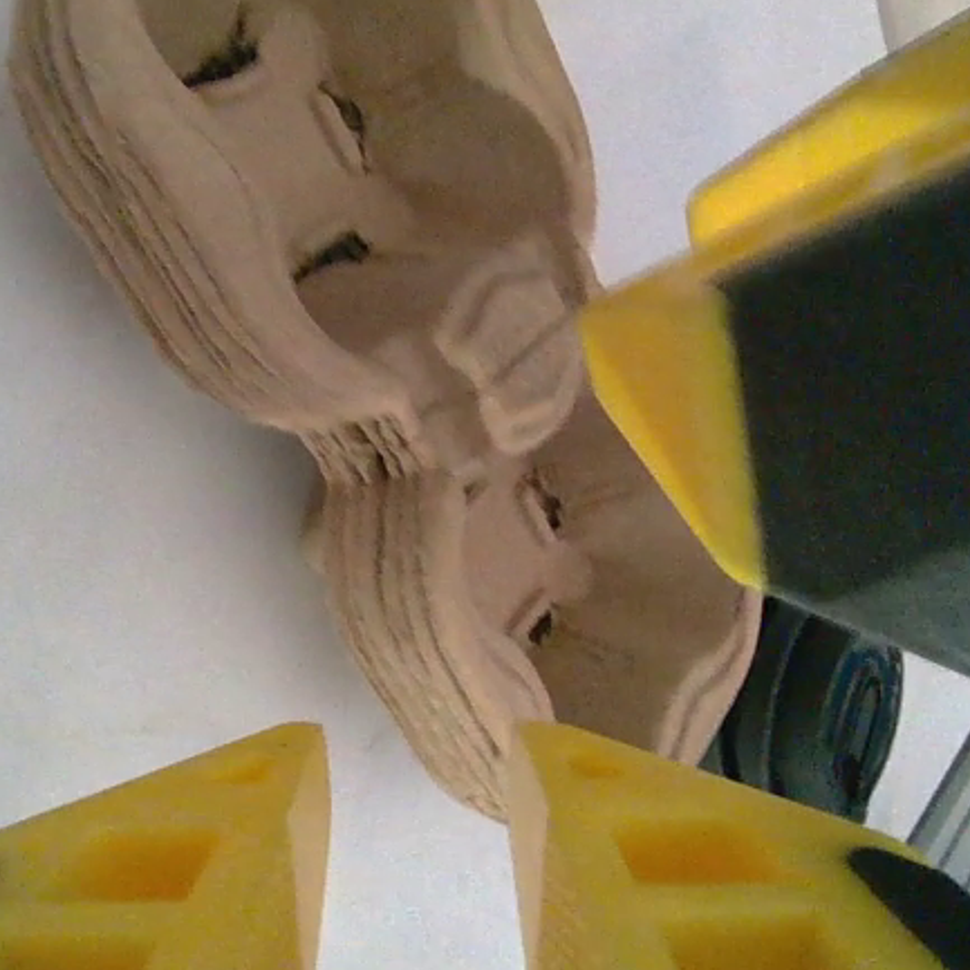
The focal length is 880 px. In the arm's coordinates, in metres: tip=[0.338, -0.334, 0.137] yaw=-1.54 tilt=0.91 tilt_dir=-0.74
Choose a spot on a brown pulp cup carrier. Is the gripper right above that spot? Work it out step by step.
Brown pulp cup carrier: pixel (301, 113)
Where the gripper would land: (39, 677)
Offset right in the picture ≈ 0.038 m
Offset up in the picture ≈ 0.123 m
Picture right, in the arm's axes = (cos(yaw), sin(yaw)) = (cos(-1.54), sin(-1.54)) = (0.031, -1.000)
Picture up, in the arm's axes = (-sin(yaw), cos(yaw)) = (1.000, 0.031)
Move = offset right · picture right + offset up · picture up = 0.038 · (0.031, -1.000) + 0.123 · (1.000, 0.031) = (0.124, -0.034) m
New position = tip + move = (0.338, -0.334) + (0.124, -0.034) = (0.462, -0.368) m
Length of the move = √(0.124² + (-0.034)²) = 0.129 m
Lined up (within 0.02 m)? 0.129 ≥ 0.02, so no
